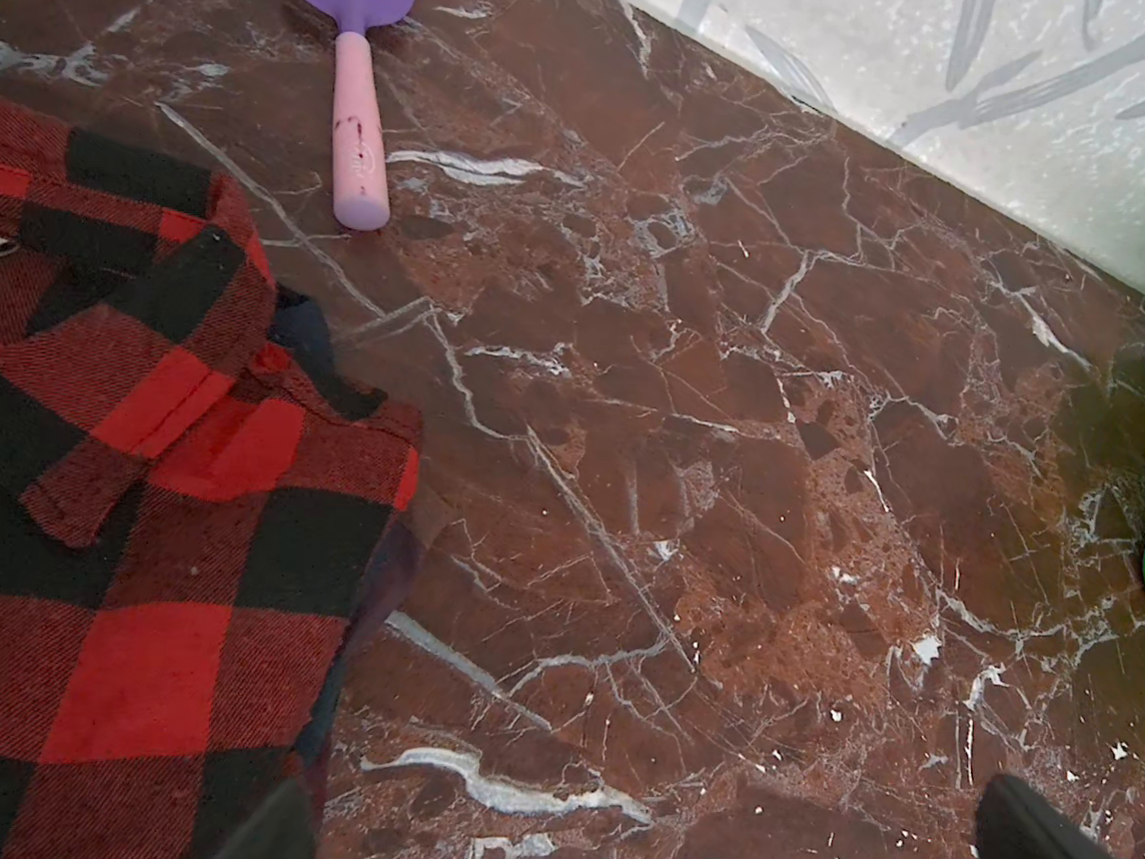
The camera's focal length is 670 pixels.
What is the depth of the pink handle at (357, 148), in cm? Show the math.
Physical size ≈ 10.6 cm
Edges: (350, 32), (362, 229)
Size in the image = √((362 - 350)² + (229 - 32)²) = 197 px
Depth = focal length · physical size / size in the image = 670 · 10.6 / 197 = 36.1 cm
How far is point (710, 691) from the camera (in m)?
0.332
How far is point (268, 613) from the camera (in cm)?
20.3
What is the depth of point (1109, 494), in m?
0.512
